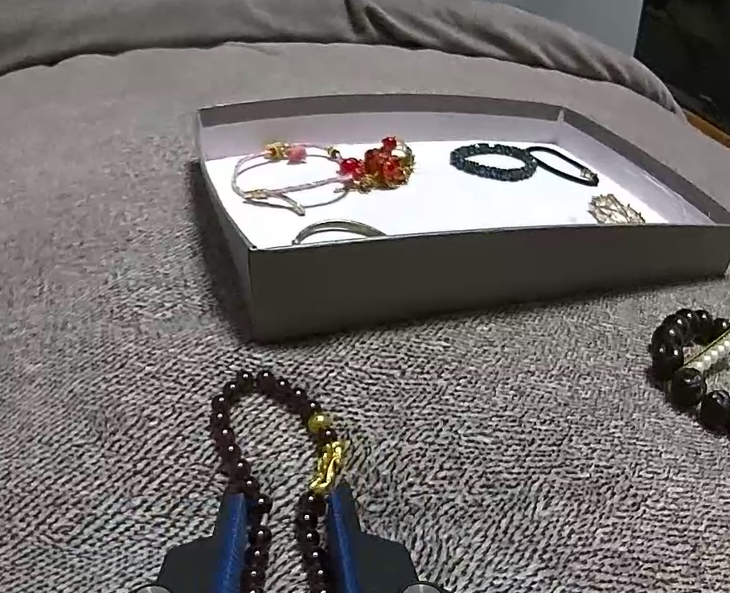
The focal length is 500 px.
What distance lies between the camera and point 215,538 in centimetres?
8.6

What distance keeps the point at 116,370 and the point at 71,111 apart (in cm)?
37.2

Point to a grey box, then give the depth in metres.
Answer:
[491,271], 0.176 metres

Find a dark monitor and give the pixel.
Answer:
[724, 62]

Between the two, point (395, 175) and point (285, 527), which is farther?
point (395, 175)

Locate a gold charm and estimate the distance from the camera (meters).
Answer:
[329,467], 0.120 meters

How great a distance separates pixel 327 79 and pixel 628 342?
428mm

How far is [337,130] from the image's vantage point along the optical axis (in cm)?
32.2

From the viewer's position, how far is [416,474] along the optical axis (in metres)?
0.12

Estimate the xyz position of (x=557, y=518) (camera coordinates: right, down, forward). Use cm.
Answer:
(5.2, 5.5, 11.3)

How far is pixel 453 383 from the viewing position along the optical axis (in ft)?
0.50

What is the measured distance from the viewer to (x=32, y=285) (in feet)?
0.58

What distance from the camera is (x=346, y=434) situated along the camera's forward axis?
13.2 centimetres

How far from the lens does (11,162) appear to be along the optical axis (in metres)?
0.29

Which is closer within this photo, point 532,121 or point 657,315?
point 657,315

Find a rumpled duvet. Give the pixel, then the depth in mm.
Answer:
(129, 22), 621 mm

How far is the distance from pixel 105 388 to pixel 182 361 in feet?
0.09

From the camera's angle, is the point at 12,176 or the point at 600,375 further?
the point at 12,176

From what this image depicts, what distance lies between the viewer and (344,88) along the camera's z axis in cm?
46.7

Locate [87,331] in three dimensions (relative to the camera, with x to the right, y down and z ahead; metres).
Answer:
(-0.098, 0.010, 0.156)
